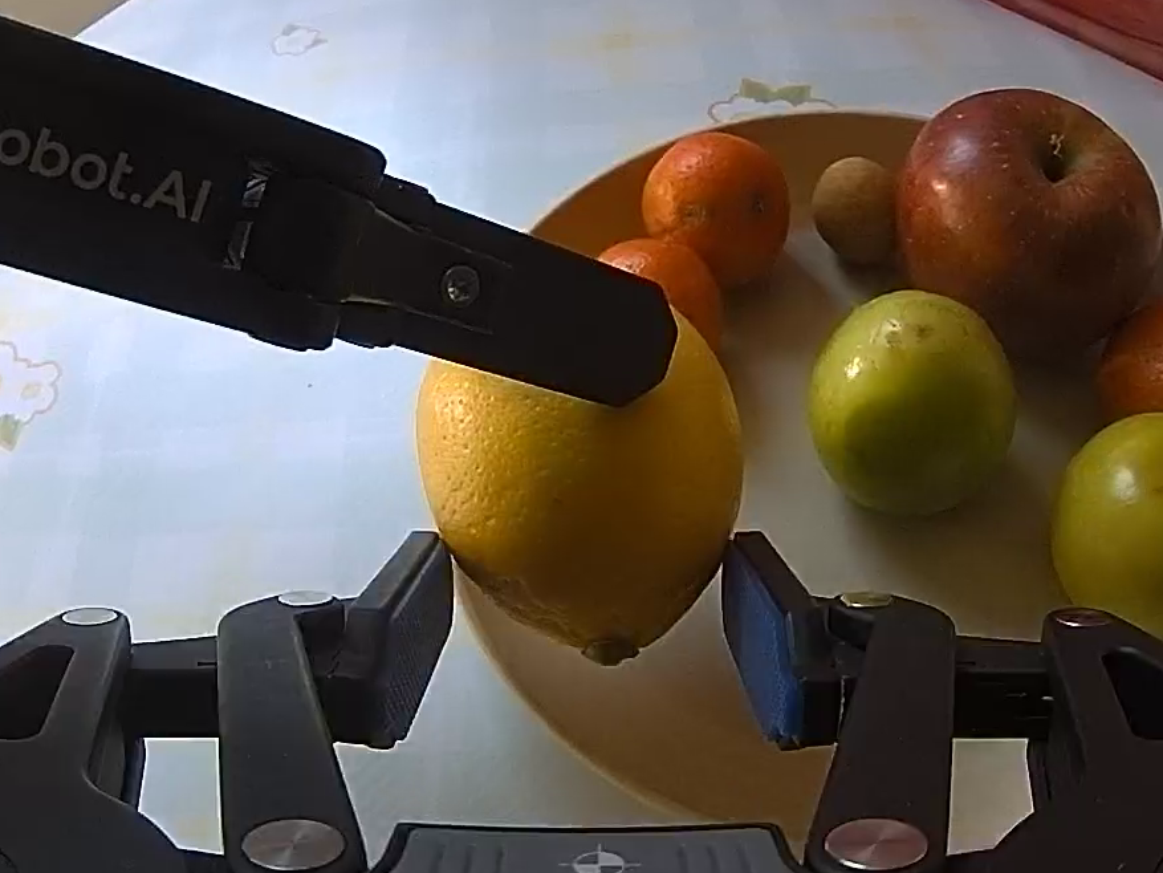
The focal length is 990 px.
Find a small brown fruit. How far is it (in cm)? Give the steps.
Pixel: (857, 194)
Edge pixels: (854, 157), (854, 264)
Span in pixels = 264 - 157 = 107 px
Real span ≈ 2.8 cm
Distance from the camera = focal length × real span / span in pixels = 990 × 2.8 / 107 = 25.9 cm
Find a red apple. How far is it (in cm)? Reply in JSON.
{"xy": [1027, 206], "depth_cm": 20.0}
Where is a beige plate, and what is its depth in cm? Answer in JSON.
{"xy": [666, 721], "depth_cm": 18.3}
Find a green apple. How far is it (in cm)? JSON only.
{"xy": [909, 386], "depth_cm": 18.4}
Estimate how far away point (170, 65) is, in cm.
37.9
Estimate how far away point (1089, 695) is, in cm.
7.2
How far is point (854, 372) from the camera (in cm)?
19.0
